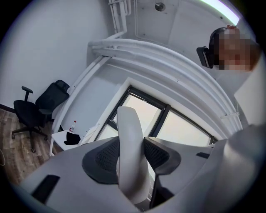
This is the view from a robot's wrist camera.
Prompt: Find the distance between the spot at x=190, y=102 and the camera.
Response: Its depth is about 2.9 ft.

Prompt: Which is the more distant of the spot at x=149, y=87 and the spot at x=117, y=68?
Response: The spot at x=117, y=68 is farther.

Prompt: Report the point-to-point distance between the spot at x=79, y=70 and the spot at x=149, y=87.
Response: roughly 5.4 ft

